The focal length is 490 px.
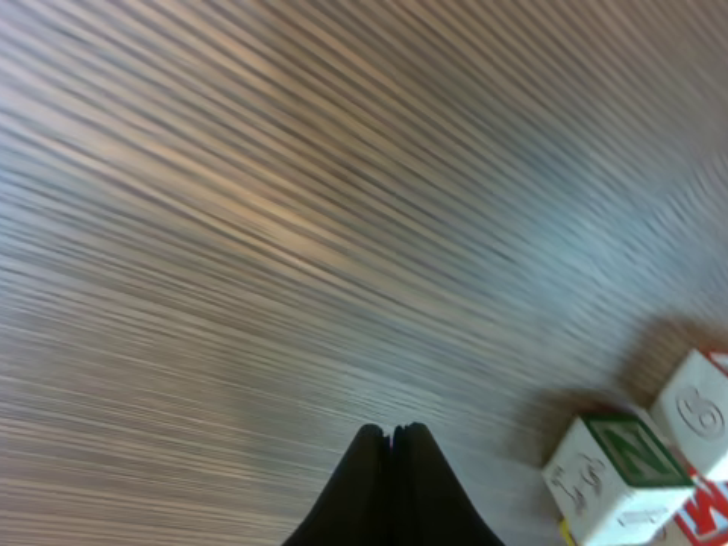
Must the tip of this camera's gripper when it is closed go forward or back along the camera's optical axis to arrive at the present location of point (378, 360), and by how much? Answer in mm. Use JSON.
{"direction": "forward", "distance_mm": 41}

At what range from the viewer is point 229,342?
12.4 cm

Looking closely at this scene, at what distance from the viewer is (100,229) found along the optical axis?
10.5 cm

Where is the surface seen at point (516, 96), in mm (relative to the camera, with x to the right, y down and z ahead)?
(33, -38, 104)

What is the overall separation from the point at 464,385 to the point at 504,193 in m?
0.062

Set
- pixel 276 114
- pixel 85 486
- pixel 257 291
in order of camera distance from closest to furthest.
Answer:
pixel 276 114
pixel 257 291
pixel 85 486

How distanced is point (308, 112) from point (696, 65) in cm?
8.9

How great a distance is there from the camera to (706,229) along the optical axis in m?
0.131

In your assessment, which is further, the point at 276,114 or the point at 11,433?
the point at 11,433

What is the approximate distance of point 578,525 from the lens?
0.514ft

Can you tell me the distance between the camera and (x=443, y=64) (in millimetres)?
98

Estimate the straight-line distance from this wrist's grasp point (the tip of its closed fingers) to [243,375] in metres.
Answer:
0.052

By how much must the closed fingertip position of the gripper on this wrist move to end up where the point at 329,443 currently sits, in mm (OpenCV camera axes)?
(-16, 18, 55)

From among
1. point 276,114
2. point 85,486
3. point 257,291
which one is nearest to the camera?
point 276,114

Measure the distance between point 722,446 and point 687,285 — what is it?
0.052m

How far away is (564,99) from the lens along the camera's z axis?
10.6cm

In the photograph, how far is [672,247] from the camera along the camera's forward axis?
0.133 metres

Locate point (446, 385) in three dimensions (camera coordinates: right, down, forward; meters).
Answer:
(0.025, 0.034, 0.146)

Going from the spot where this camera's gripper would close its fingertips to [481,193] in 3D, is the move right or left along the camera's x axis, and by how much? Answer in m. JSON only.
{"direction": "right", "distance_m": 0.022}

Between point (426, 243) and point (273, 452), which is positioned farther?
point (273, 452)

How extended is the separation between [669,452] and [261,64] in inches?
6.73

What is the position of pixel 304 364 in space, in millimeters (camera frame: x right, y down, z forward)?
(-16, 24, 132)

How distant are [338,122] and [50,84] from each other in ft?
0.168

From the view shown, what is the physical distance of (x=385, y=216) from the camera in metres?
0.114

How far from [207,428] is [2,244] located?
67 mm

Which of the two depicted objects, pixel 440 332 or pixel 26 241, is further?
pixel 440 332

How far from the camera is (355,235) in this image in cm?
11.5
